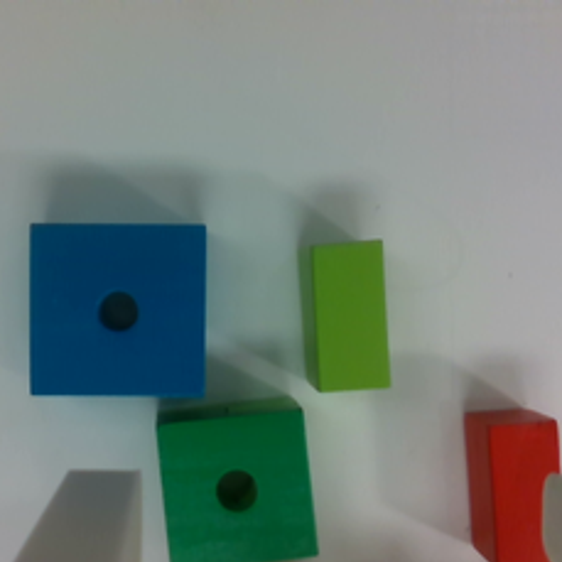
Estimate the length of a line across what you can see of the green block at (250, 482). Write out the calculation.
Real size ≈ 5.8 cm
Opposite edges: (163, 492), (306, 476)
Size in the image = √((306 - 163)² + (492 - 476)²) = 144 px
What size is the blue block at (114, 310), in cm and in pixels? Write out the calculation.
Real size ≈ 6.9 cm
Opposite edges: (30, 310), (204, 310)
Size in the image = 204 - 30 = 174 px
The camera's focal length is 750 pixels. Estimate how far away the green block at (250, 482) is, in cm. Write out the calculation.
Distance from the camera = focal length × real size / size in the image = 750 × 5.8 / 144 = 30.2 cm
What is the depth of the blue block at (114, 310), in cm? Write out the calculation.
Distance from the camera = focal length × real size / size in the image = 750 × 6.9 / 174 = 29.7 cm
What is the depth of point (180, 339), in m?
0.300
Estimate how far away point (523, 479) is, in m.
0.304
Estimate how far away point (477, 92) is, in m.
0.323
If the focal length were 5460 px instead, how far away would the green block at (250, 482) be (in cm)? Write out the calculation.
Distance from the camera = focal length × real size / size in the image = 5460 × 5.8 / 144 = 219.9 cm
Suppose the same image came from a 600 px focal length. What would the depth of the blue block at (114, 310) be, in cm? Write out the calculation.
Distance from the camera = focal length × real size / size in the image = 600 × 6.9 / 174 = 23.8 cm
